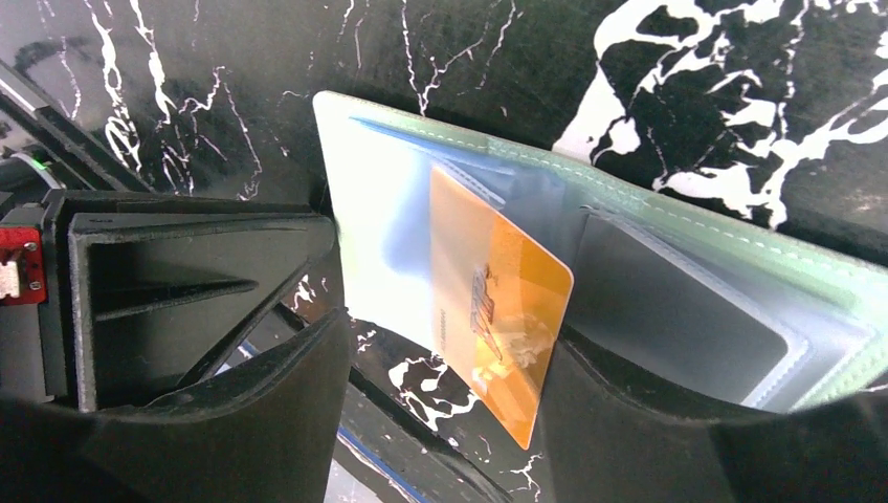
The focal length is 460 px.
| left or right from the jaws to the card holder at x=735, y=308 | right |
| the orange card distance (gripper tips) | 0.029 meters |
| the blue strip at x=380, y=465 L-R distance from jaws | 0.043 meters left |
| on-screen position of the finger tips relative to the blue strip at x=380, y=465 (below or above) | above |
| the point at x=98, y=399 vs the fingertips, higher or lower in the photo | lower |
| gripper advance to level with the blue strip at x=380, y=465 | 0.010 meters |
